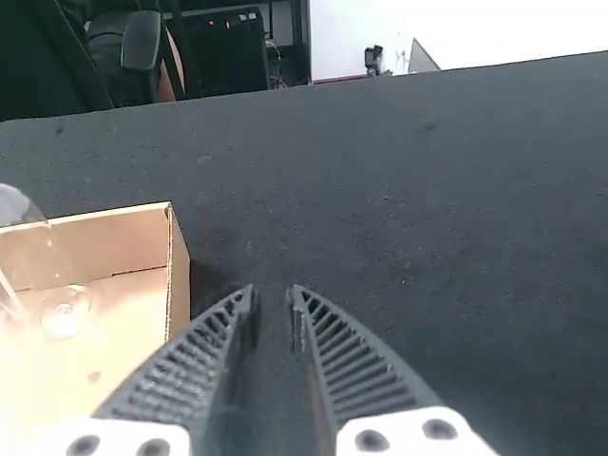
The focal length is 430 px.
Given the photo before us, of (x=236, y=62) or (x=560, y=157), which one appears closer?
(x=560, y=157)

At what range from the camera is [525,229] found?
10.51 inches

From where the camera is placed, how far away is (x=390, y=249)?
0.267 meters

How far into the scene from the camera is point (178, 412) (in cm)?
8.3

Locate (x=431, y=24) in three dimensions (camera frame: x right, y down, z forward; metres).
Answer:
(0.385, -0.578, 1.254)

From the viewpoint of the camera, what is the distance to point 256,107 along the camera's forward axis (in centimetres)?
38.5

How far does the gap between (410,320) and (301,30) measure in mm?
1532

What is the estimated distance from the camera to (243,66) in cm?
144.2

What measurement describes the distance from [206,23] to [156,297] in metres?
1.276

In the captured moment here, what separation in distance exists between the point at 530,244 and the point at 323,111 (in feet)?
0.640

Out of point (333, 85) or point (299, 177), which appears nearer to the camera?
point (299, 177)

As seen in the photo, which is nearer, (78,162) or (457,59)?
(78,162)

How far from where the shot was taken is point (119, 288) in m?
0.268

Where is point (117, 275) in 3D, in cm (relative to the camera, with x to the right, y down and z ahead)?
(-11.5, 3.3, 27.5)

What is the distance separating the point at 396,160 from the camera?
32.1cm

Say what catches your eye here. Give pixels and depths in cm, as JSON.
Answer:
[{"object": "box", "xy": [115, 223], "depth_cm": 25.1}]

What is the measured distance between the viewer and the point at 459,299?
9.43 inches

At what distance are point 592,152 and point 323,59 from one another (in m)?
1.437
